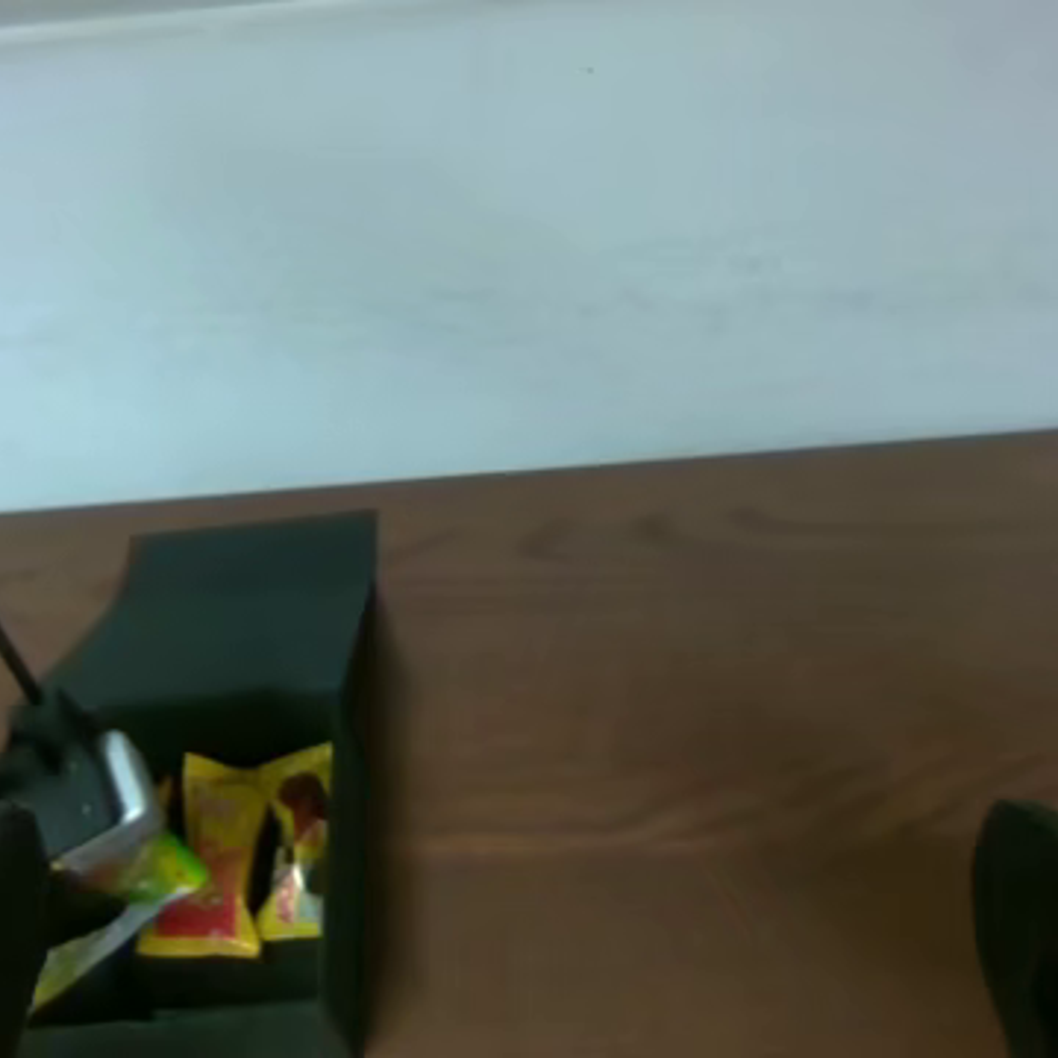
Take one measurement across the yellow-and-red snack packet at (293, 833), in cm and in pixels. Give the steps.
Actual size ≈ 10.4 cm
Opposite edges: (293, 753), (293, 938)
Size in the image = 938 − 753 = 185 px
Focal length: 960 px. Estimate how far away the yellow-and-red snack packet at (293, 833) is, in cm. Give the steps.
Distance = focal length × actual size ÷ size in the image = 960 × 10.4 ÷ 185 = 54.0 cm
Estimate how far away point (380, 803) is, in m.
0.588
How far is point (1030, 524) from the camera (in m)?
0.718
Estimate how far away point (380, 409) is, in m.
0.787
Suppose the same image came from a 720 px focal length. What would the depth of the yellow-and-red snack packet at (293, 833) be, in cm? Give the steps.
Distance = focal length × actual size ÷ size in the image = 720 × 10.4 ÷ 185 = 40.5 cm
